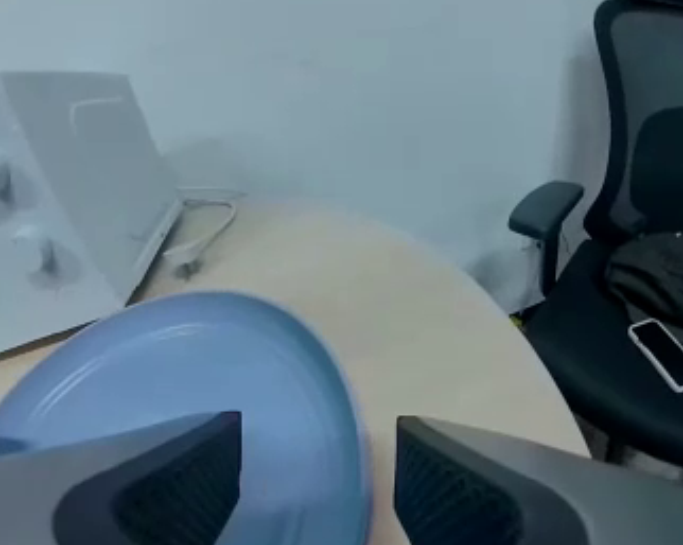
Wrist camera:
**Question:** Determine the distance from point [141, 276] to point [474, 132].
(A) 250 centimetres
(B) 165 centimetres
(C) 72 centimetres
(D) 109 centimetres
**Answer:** C

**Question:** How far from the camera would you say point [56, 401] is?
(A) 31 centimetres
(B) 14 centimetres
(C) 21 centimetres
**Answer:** B

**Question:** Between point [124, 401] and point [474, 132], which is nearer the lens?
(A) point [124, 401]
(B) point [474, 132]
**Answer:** A

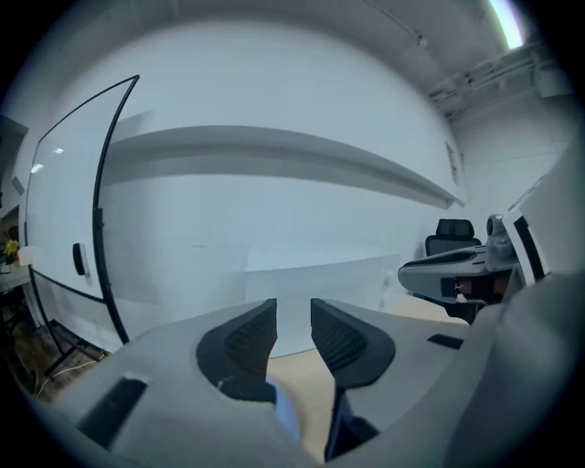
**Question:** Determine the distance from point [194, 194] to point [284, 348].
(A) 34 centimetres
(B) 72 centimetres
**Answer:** B

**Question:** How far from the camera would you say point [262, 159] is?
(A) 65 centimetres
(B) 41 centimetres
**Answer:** A

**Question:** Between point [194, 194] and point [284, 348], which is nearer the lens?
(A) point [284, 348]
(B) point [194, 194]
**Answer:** A

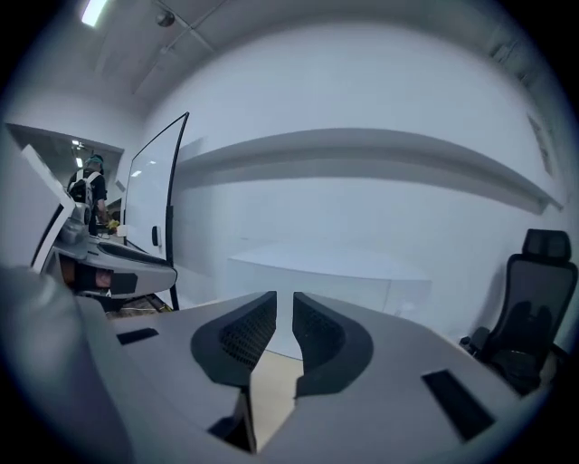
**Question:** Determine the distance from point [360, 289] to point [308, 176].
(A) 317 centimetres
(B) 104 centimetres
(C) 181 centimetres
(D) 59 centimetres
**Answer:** D

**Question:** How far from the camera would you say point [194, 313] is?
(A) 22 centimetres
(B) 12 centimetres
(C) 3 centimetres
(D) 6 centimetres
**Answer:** D

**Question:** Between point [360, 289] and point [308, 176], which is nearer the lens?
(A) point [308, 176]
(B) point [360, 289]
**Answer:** B

